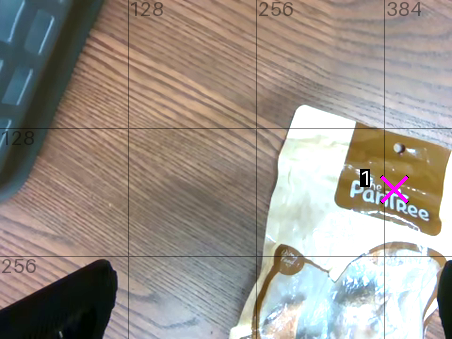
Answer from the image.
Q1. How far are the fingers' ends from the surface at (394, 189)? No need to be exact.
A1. 14 centimeters.

